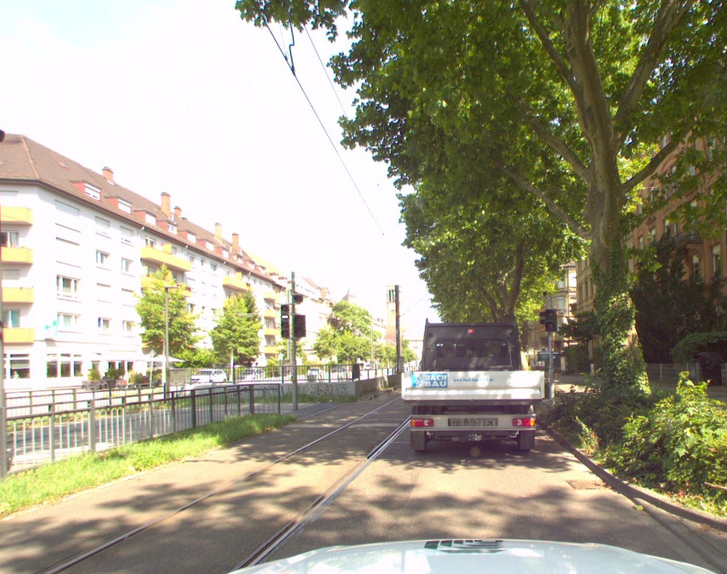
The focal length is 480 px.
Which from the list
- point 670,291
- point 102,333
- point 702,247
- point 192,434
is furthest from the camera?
point 102,333

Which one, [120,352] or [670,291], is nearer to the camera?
[670,291]

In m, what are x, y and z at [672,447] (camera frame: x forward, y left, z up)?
(4.47, -3.32, -1.67)

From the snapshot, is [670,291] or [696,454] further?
[670,291]

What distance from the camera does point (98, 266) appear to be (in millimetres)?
47460

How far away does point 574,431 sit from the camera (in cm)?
820

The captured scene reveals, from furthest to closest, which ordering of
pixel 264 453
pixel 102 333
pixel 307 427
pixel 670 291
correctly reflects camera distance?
pixel 102 333 > pixel 670 291 > pixel 307 427 > pixel 264 453

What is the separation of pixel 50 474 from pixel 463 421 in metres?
5.54

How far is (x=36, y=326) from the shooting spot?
40.5 meters

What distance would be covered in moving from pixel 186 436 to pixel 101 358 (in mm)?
36913

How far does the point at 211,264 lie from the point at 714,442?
2599 inches

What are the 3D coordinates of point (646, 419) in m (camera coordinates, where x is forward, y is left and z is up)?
(5.50, -3.68, -1.67)

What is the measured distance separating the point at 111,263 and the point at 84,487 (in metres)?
46.4

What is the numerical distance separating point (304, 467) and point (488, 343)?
4.13 m

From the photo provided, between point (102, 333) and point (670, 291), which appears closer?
point (670, 291)

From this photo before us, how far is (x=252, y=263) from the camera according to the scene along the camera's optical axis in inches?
3116

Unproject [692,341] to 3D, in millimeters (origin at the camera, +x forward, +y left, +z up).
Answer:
(18078, -13995, -2152)

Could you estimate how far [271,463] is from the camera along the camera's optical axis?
7.57 meters

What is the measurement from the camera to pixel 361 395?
20759mm

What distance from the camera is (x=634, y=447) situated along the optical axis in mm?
5103

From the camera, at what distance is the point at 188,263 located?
5881cm

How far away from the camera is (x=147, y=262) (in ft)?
176

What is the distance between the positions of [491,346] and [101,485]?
646 centimetres
